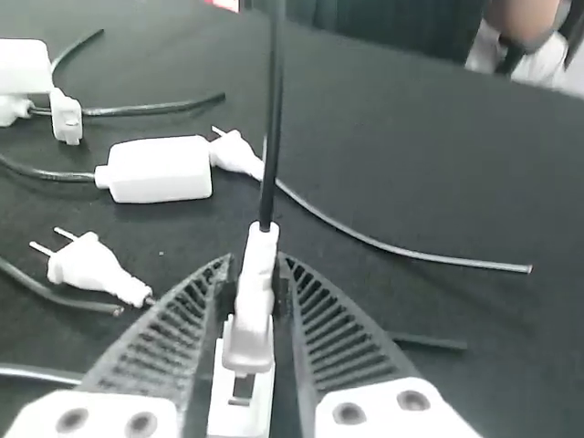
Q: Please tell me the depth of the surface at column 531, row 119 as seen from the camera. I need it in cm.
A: Approx. 26.0 centimeters.
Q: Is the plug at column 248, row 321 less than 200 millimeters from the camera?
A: Yes.
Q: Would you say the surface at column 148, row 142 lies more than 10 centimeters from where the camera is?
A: Yes.
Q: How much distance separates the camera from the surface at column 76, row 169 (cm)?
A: Approx. 21.2 centimeters.
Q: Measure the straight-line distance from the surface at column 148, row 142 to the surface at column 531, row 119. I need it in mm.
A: Approx. 228 millimeters.
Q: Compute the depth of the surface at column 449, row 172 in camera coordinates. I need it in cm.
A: Approx. 22.3 centimeters.
